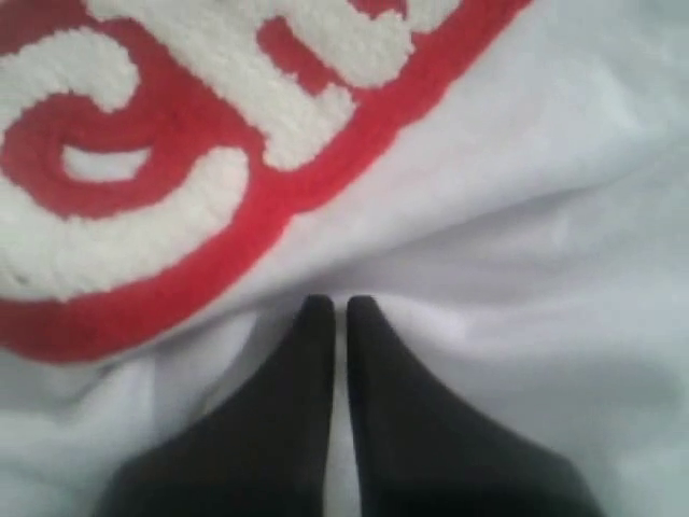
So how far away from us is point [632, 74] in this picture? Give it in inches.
5.9 in
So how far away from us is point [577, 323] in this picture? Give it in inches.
5.8 in
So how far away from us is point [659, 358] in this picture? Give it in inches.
6.0 in
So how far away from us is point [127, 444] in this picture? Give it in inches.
4.8 in
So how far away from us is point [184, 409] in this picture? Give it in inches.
4.9 in
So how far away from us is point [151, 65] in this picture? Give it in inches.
5.0 in
